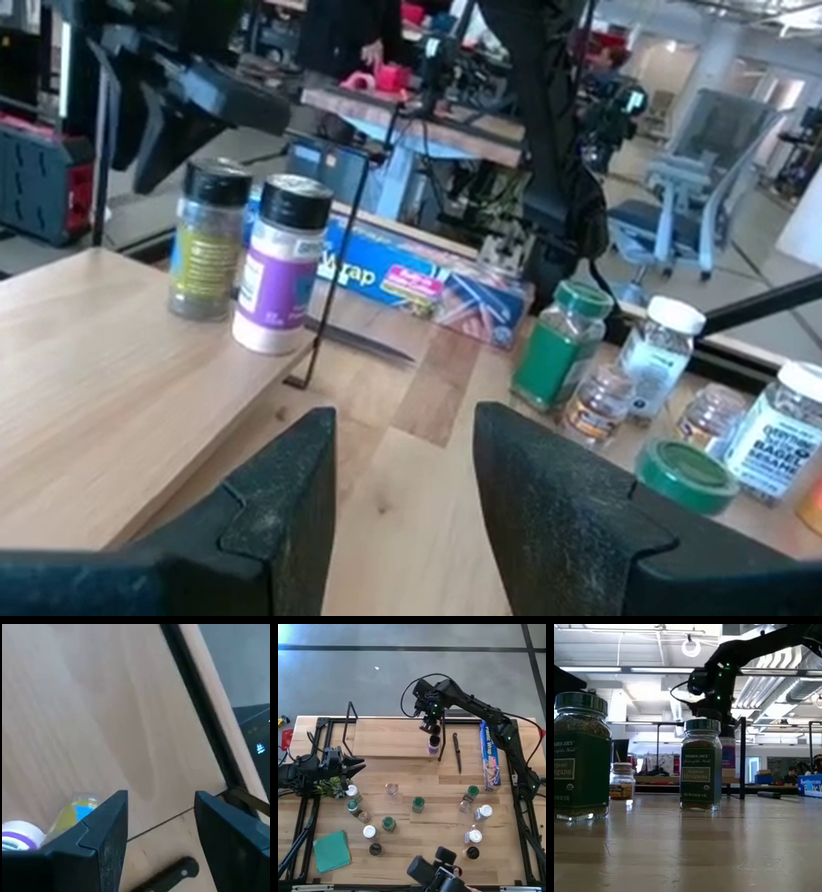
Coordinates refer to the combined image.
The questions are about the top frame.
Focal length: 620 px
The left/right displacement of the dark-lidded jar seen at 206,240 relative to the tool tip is 10.2 cm to the left.
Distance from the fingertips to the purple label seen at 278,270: 28.6 cm.
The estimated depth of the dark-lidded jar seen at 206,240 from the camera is 41.8 cm.
